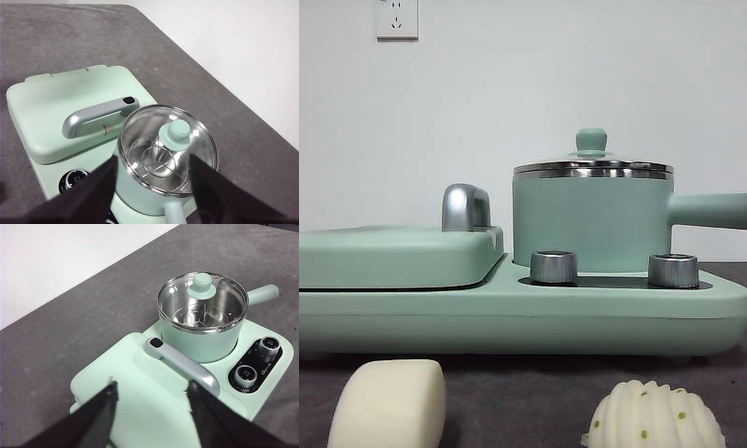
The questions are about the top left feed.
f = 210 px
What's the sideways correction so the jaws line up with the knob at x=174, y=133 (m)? 0.028 m right to line up with the knob at x=174, y=133.
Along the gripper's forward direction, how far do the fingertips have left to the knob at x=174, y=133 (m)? 0.150 m ahead.
